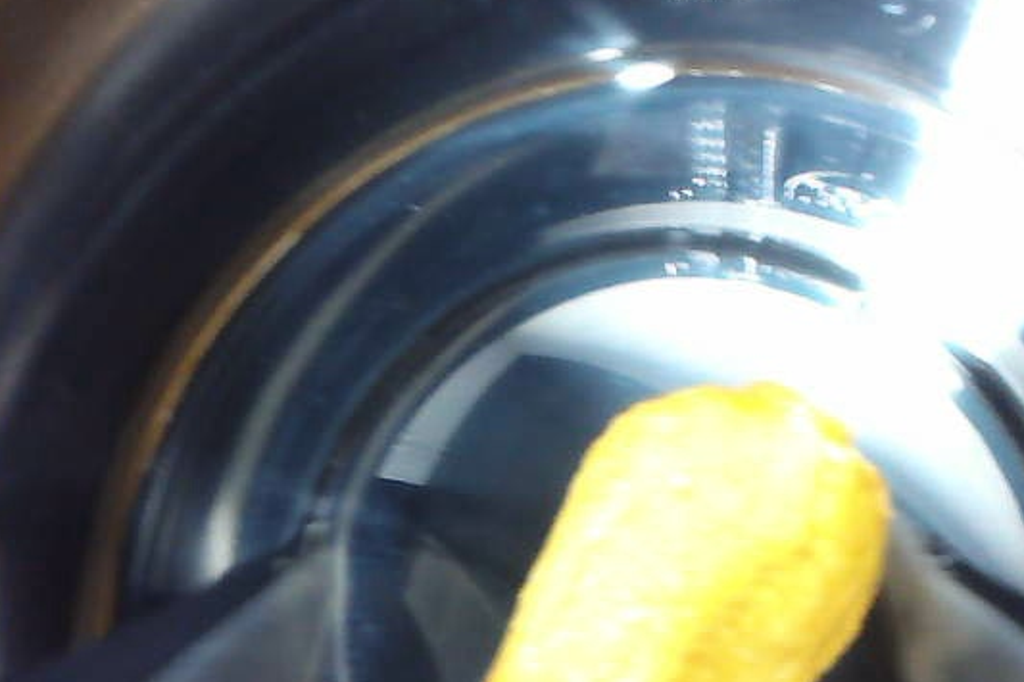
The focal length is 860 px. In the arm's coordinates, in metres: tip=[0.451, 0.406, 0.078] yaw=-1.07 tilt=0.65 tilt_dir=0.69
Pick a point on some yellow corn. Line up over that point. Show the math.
Yellow corn: pixel (696, 561)
Where the gripper would land: (613, 550)
Offset right in the picture ~ 0.014 m
Offset up in the picture ~ -0.003 m
Picture right, in the arm's axes = (cos(yaw), sin(yaw)) = (cos(-1.07), sin(-1.07)) = (0.480, -0.877)
Picture up, in the arm's axes = (-sin(yaw), cos(yaw)) = (0.877, 0.480)
Move = offset right * picture right + offset up * picture up = 0.014 * (0.480, -0.877) + (-0.003) * (0.877, 0.480) = (0.004, -0.014) m
New position = tip + move = (0.451, 0.406) + (0.004, -0.014) = (0.455, 0.392) m
Length of the move = sqrt(0.004**2 + (-0.014)**2) = 0.015 m
Lined up already (within 0.02 m)? 0.015 < 0.02, so yes
